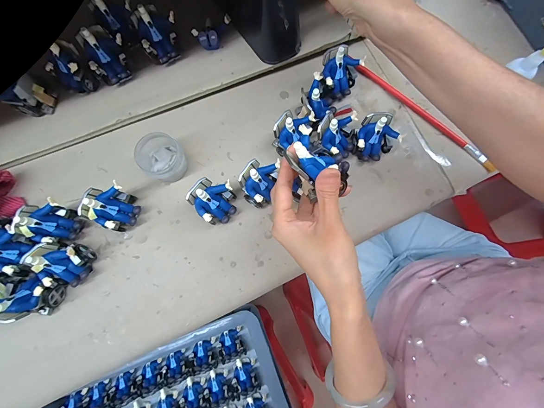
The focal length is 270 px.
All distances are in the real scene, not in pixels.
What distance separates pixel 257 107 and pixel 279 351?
812mm

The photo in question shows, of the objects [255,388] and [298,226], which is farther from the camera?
[255,388]

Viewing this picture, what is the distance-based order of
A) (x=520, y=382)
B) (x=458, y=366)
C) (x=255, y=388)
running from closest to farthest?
(x=520, y=382) < (x=458, y=366) < (x=255, y=388)

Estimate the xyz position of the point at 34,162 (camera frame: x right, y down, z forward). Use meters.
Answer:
(-0.315, -0.055, 0.361)

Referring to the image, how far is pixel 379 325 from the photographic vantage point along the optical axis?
0.392 m

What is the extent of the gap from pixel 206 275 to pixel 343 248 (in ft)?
0.627

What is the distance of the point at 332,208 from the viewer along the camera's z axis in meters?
0.227

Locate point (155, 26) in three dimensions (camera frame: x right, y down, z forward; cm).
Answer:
(-14.7, -22.4, 34.3)

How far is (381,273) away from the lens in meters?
0.472

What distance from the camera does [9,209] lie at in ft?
1.146

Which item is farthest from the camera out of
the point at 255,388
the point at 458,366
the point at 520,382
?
the point at 255,388

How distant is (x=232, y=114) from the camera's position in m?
0.384

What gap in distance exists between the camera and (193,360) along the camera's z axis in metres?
0.511

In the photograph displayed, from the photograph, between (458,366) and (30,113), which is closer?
(458,366)

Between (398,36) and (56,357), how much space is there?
49.6 cm

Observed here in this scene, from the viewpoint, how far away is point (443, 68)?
9.21 inches

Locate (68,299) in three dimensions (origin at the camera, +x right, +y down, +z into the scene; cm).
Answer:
(-25.1, 11.7, 33.5)

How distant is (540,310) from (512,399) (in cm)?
8.0

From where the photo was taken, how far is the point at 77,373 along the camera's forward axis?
32.1cm

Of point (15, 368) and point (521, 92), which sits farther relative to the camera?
point (15, 368)

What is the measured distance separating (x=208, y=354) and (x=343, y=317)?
0.381 meters

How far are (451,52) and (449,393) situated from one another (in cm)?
26.5

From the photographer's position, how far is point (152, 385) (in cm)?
49.1
